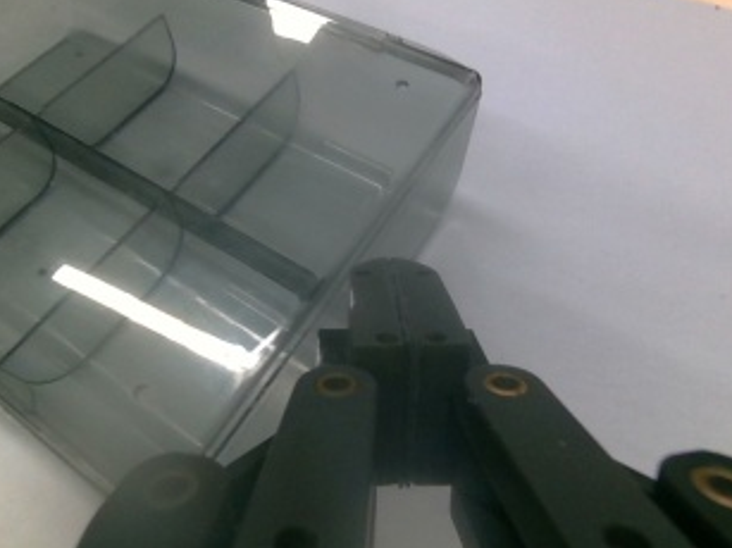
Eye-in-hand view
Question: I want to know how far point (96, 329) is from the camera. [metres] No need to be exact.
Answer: 0.15 metres or so.

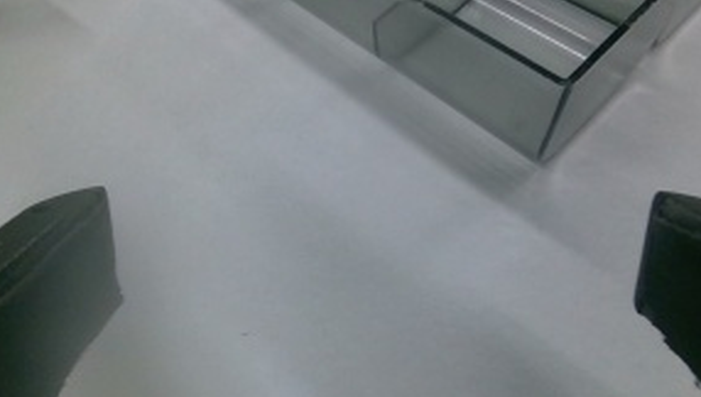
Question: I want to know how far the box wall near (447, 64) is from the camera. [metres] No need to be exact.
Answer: 0.15 metres or so.

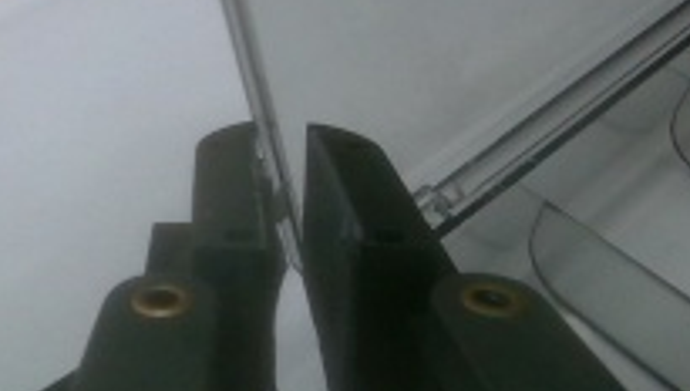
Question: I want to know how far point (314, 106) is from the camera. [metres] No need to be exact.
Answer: 0.11 metres or so.

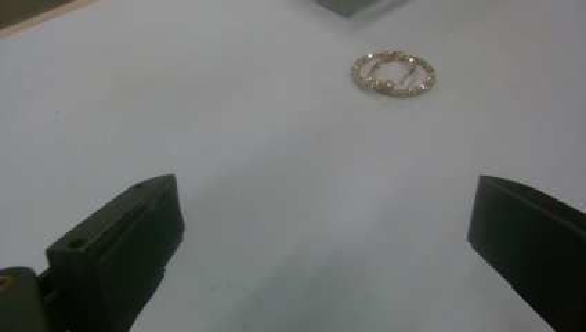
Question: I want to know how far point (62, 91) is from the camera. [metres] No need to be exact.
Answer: 0.25 metres or so.

